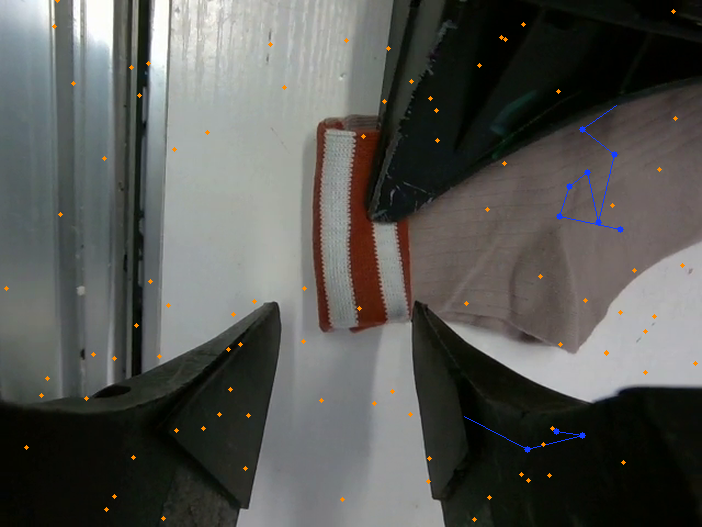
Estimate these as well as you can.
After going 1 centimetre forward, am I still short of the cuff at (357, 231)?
yes
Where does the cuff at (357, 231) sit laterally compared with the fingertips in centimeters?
0.4 centimetres to the right
